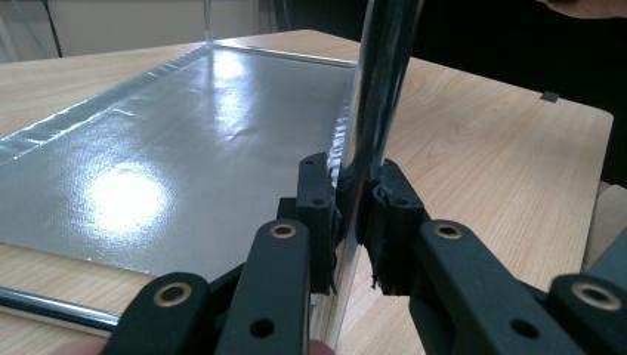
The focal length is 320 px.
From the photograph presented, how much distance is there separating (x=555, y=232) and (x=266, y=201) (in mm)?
209

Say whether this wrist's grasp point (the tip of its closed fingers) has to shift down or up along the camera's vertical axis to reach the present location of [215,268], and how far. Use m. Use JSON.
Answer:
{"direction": "down", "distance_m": 0.043}

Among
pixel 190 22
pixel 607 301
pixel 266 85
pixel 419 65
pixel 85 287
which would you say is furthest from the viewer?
pixel 190 22

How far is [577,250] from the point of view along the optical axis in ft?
0.709

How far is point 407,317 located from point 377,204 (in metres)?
0.108

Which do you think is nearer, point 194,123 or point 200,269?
point 200,269

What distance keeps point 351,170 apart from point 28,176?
25.6cm

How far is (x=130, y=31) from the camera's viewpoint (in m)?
1.461

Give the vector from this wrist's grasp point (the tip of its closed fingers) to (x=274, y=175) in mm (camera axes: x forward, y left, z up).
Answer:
(143, 41, 10)

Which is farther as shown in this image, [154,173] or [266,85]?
[266,85]

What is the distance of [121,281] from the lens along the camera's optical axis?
165mm

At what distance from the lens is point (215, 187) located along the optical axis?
237 mm

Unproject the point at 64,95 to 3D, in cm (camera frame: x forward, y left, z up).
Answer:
(34.4, 26.9, 8.9)

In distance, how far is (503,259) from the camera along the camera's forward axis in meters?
0.203

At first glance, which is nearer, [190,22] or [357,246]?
[357,246]

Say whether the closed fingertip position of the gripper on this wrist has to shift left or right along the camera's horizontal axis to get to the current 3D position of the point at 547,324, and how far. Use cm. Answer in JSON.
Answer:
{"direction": "right", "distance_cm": 2.7}

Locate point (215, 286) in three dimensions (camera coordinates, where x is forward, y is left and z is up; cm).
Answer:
(6.8, 2.1, -2.3)

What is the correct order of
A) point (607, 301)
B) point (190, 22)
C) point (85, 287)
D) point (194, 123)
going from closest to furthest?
1. point (607, 301)
2. point (85, 287)
3. point (194, 123)
4. point (190, 22)

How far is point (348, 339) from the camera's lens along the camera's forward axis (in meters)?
0.152

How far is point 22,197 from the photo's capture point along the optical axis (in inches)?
8.22

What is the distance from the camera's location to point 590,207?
0.852ft

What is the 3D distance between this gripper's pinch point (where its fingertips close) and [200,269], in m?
0.104

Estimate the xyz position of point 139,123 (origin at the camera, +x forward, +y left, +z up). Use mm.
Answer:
(305, 166, 52)

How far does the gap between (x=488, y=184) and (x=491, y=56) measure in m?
0.781

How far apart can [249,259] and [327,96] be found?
361 millimetres

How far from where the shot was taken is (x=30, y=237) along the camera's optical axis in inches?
7.20

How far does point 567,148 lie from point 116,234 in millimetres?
430
